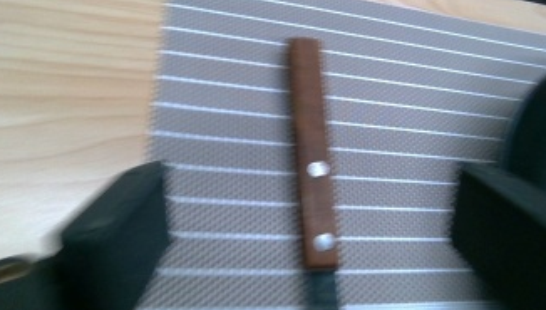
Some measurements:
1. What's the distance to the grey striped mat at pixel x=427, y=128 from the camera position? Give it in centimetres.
17.3 cm
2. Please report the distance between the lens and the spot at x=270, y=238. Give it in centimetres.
13.6 cm
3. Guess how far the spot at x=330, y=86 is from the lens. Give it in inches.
6.7 in
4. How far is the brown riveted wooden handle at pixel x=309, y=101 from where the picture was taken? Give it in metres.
0.151 m
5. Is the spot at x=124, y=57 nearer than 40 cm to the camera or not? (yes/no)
Yes
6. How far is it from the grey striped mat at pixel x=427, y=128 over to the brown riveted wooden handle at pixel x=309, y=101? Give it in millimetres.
64 mm
